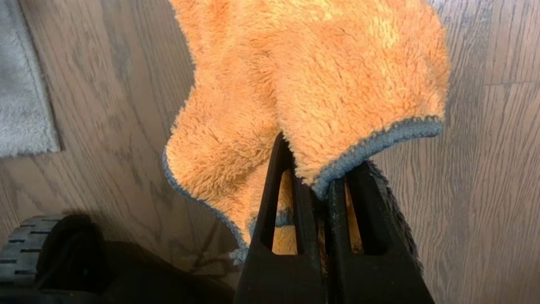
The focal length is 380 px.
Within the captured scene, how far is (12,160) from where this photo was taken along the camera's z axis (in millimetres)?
517

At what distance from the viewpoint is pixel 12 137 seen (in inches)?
18.85

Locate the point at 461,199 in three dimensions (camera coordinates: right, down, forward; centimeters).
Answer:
(25.9, 6.4, 50.4)

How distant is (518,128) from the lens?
1.506 ft

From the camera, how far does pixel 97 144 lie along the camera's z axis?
0.497m

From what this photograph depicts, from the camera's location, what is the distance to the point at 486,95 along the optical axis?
1.453ft

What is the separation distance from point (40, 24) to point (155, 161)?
8.09 inches

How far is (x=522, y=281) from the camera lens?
21.92 inches

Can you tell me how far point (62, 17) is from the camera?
0.432m

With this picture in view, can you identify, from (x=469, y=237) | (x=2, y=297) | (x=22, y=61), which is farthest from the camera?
(x=469, y=237)

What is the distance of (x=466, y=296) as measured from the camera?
0.575 m

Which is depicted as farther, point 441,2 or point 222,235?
point 222,235

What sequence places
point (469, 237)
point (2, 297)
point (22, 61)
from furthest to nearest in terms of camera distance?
point (469, 237) > point (22, 61) > point (2, 297)

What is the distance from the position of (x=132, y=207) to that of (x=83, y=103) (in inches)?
6.19

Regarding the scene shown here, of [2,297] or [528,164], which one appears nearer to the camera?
[2,297]

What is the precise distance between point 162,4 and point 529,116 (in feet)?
1.502

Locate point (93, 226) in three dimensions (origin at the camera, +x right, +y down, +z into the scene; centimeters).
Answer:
(-25.5, 10.5, 54.7)

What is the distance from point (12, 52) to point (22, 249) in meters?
0.229

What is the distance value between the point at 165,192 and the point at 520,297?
561 millimetres

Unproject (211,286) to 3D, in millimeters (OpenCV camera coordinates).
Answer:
(-91, 203, 579)

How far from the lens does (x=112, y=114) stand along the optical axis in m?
0.478

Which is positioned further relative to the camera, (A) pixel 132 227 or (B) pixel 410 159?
(A) pixel 132 227

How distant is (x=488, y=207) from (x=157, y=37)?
48.5 centimetres
